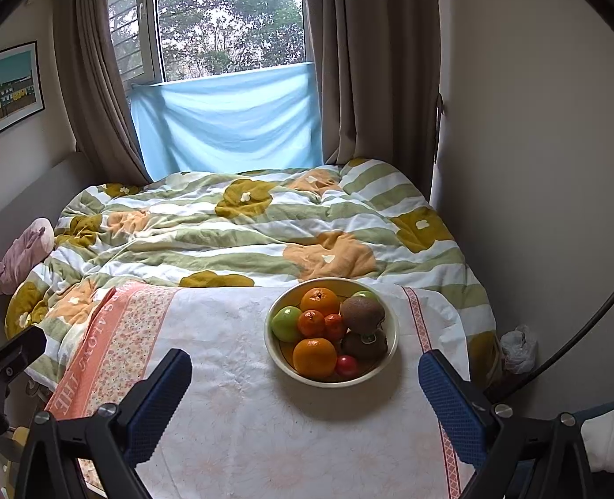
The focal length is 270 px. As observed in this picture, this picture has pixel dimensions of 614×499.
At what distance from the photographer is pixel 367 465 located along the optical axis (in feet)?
0.801

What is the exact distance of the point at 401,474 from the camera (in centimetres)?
22.8

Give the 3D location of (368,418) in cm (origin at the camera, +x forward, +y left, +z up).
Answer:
(29.7, -8.2, -21.8)

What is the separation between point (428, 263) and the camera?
753mm

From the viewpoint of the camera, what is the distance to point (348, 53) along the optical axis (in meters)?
0.960

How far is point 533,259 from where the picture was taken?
0.631m

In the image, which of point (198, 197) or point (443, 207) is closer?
point (198, 197)

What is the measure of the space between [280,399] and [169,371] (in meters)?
0.286

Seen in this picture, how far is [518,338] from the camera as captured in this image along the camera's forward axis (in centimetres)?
61.4

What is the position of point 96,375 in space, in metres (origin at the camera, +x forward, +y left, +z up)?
(0.335, 0.380, -0.214)

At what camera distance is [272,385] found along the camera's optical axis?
0.344m

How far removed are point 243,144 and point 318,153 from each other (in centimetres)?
44.6

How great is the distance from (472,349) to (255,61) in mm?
1621

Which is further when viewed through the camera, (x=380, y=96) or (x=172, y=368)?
(x=380, y=96)

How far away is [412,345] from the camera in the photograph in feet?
1.252

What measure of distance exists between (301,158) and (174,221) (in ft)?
2.743

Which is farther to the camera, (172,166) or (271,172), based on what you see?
(172,166)

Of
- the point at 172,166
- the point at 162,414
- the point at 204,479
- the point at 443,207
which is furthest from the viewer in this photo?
the point at 172,166

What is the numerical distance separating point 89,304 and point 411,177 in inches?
64.60

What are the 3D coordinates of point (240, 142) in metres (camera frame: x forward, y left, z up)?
(1.490, 0.390, 0.640)

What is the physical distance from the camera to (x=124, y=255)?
909mm

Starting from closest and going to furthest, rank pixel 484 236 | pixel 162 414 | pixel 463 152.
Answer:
pixel 162 414
pixel 484 236
pixel 463 152

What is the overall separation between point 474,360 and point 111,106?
6.433 ft
